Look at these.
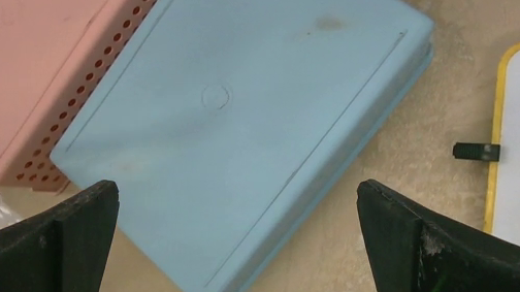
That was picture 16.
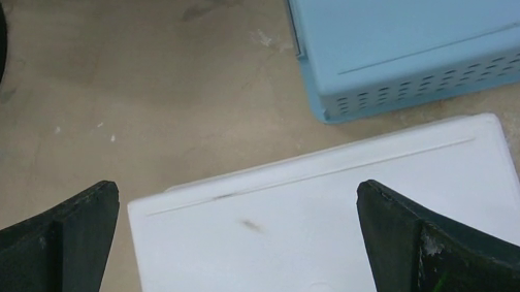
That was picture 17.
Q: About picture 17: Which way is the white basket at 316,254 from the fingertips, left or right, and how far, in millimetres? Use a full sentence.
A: For the fingers to line up with the white basket at 316,254, the hand should shift 52 mm to the right.
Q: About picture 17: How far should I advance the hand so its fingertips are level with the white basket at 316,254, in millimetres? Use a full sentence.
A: Only counting the approach direction, the white basket at 316,254 is forward of the fingertip plane by 32 mm.
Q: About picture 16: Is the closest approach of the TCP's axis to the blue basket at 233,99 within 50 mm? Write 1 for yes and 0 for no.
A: 0
